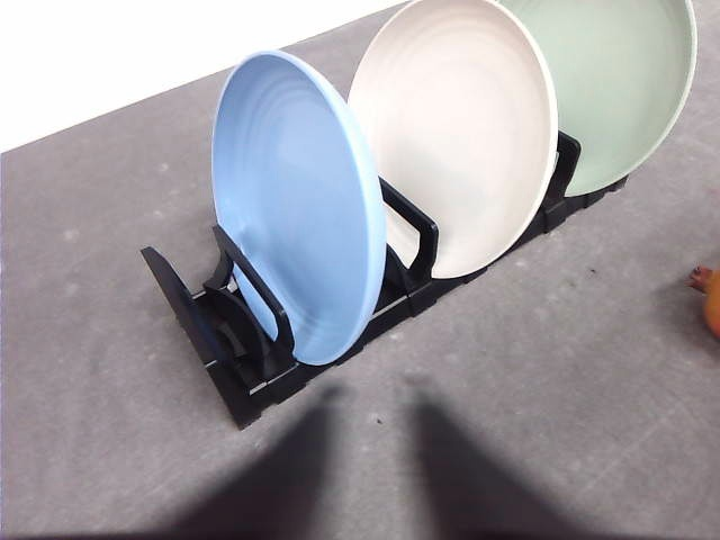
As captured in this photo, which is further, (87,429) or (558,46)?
(558,46)

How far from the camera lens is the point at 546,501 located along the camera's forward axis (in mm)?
303

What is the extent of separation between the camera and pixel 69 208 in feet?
1.697

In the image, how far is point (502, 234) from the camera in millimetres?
354

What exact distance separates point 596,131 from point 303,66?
0.279 m

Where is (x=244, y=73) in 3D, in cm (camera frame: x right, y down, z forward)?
(-8.4, -12.7, 33.2)

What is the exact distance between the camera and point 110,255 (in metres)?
0.469

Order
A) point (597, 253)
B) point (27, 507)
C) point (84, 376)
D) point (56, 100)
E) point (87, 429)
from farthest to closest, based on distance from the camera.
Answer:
point (56, 100)
point (597, 253)
point (84, 376)
point (87, 429)
point (27, 507)

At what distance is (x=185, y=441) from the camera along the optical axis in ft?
1.133

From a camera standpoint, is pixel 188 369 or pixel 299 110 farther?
pixel 188 369

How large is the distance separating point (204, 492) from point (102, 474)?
0.071 metres

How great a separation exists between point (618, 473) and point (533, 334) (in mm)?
107

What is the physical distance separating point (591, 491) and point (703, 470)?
0.231 ft

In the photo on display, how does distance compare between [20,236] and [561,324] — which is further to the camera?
[20,236]

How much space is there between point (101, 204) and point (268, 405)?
303 mm

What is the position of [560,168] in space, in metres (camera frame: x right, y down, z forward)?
(0.155, -0.085, 0.428)

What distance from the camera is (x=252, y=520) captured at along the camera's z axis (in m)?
0.070

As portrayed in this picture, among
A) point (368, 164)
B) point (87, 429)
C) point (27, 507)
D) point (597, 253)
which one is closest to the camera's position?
point (368, 164)

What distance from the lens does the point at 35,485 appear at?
0.331m

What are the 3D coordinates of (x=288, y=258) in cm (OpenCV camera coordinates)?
(-6.5, -0.8, 38.4)

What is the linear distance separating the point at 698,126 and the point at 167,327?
21.92 inches

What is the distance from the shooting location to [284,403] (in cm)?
36.0

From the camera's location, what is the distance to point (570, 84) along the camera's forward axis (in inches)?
17.87
